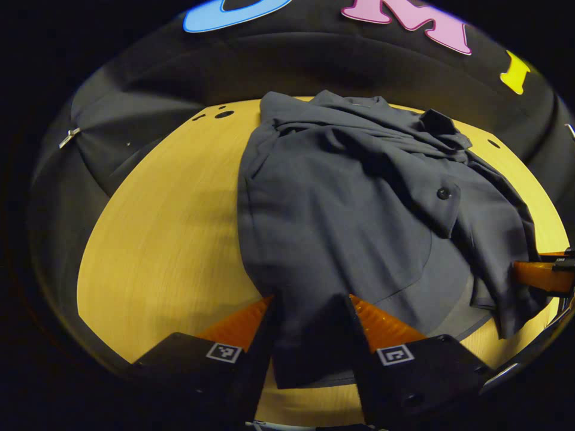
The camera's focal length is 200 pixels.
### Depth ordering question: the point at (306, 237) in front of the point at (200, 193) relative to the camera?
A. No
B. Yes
B

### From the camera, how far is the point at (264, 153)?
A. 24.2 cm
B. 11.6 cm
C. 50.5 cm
A

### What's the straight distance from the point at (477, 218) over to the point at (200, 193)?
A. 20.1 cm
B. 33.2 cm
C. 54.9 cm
B

